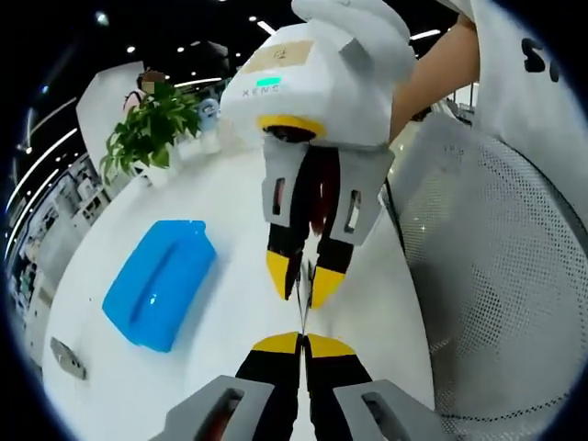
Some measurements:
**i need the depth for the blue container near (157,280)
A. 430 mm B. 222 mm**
B

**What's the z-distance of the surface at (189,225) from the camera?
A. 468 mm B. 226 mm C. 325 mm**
B

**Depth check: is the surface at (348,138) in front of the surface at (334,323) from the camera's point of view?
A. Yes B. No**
A

